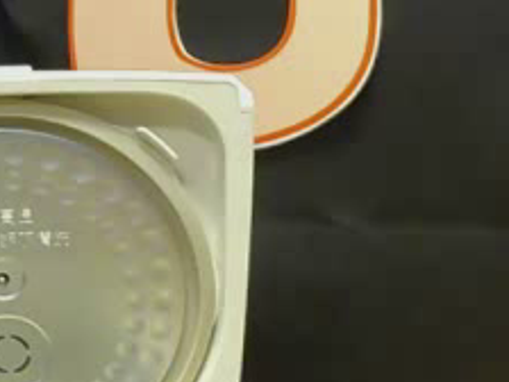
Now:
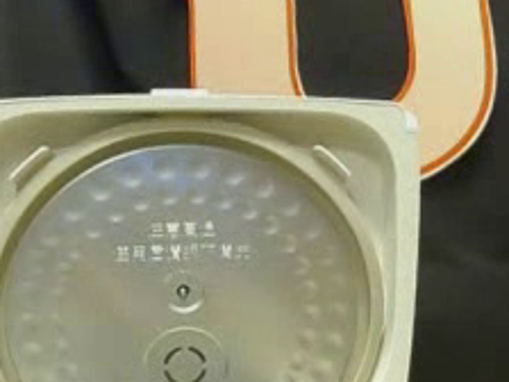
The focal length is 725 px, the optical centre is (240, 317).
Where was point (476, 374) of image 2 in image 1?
[348, 339]
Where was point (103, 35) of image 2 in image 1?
out of view
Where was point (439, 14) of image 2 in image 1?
out of view
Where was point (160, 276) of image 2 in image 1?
out of view
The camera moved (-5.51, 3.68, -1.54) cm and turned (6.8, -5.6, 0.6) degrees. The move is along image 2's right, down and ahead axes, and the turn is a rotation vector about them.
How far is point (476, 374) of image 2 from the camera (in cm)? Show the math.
Match in image 1: (348, 339)
Lens distortion: too large to triangulate
Estimated depth ≈ 62.5 cm
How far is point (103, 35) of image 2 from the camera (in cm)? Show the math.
Match in image 1: out of view, so can't triangulate
Estimated depth ≈ 87.3 cm
